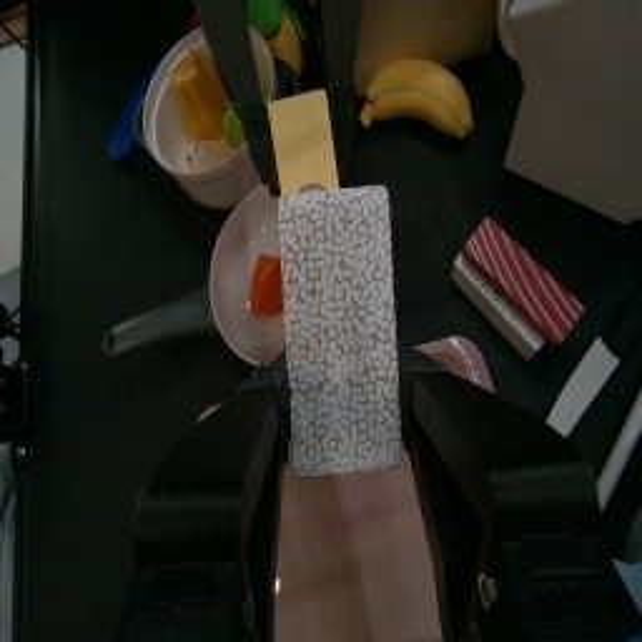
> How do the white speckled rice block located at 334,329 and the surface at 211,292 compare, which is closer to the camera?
the white speckled rice block located at 334,329
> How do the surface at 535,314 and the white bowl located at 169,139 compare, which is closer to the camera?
the surface at 535,314
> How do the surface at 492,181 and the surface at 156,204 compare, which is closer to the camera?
the surface at 492,181
